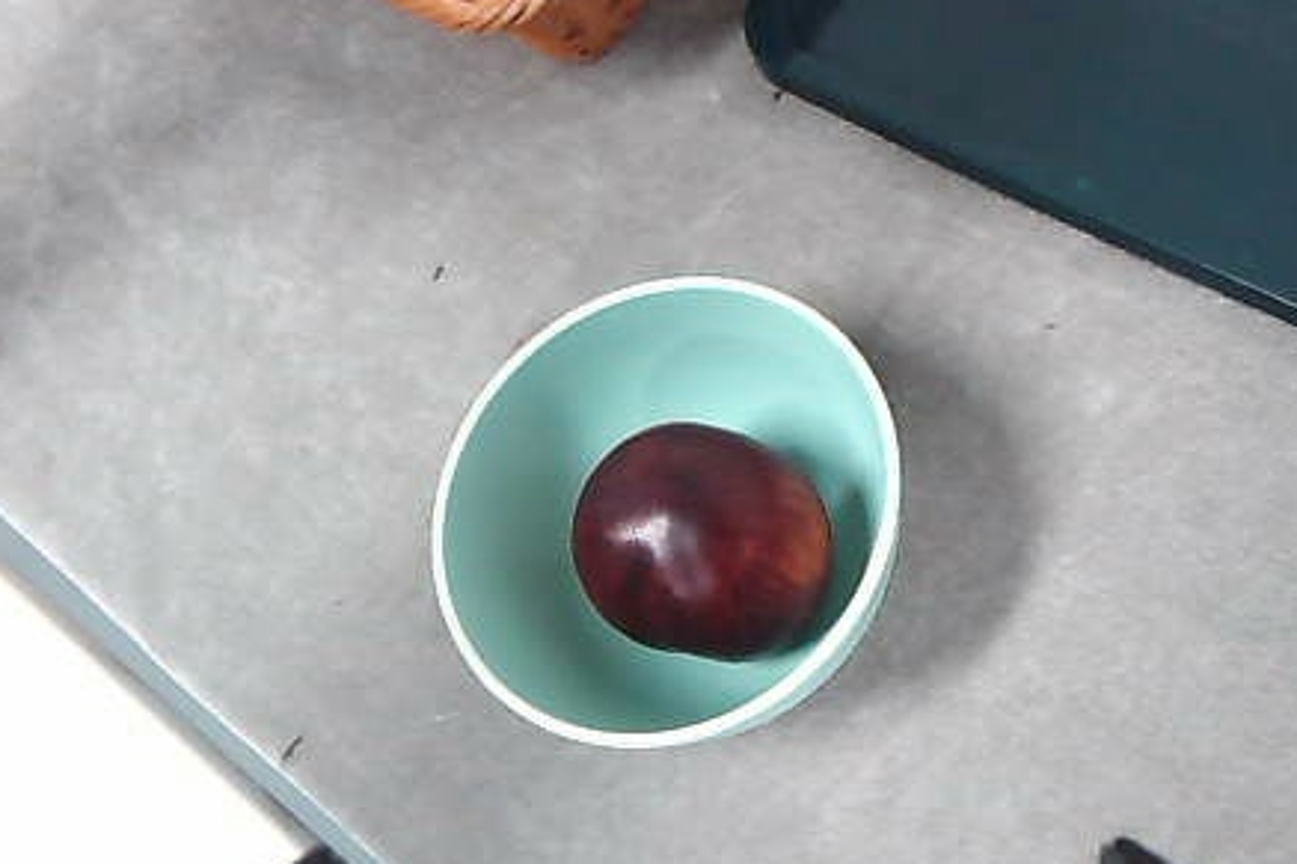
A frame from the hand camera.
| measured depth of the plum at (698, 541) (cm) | 31.3 |
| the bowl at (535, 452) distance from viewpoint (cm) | 35.7 |
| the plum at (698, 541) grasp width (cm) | 6.5 |
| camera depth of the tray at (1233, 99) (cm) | 35.9 |
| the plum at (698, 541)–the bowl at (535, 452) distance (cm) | 6.7 |
